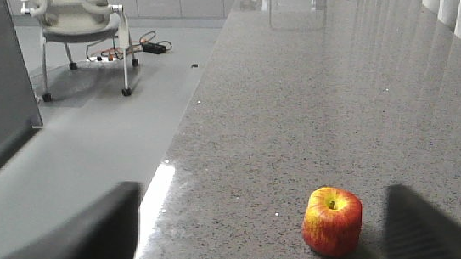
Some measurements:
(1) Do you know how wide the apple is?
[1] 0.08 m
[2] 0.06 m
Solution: [2] 0.06 m
